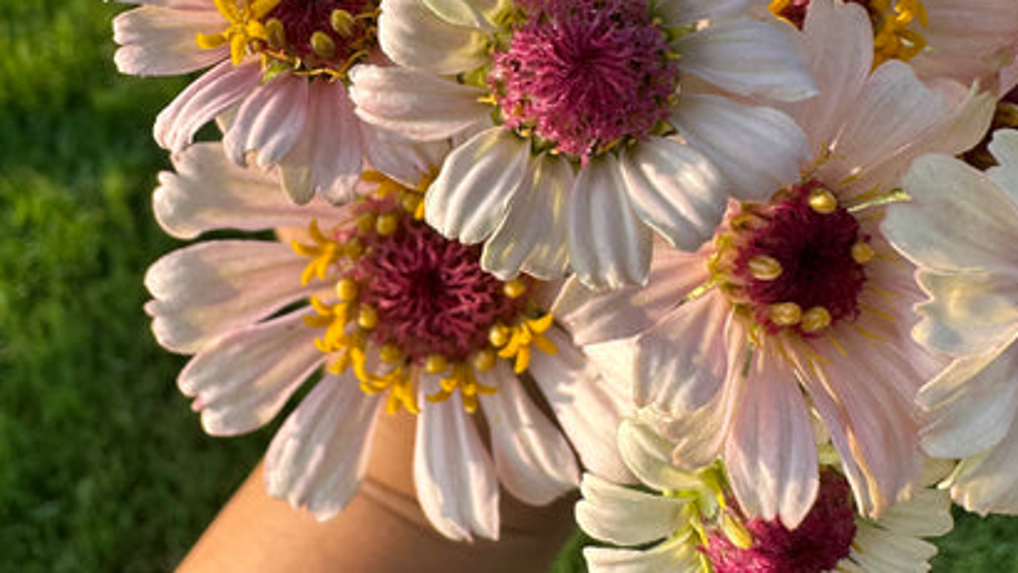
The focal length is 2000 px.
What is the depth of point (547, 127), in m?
0.279
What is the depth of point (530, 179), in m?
0.280
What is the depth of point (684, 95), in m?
0.283
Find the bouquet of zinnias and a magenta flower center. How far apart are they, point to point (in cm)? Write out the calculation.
Bouquet of zinnias: at (701, 65), depth ~ 27.9 cm
Magenta flower center: at (584, 68), depth ~ 27.4 cm
Difference in the image plane ~ 1.6 cm
Depth difference = 27.9 - 27.4 = 0.5 cm
Total distance = sqrt(difference in the image plane**2 + depth difference**2) = sqrt(1.6**2 + 0.5**2) = 1.7 cm
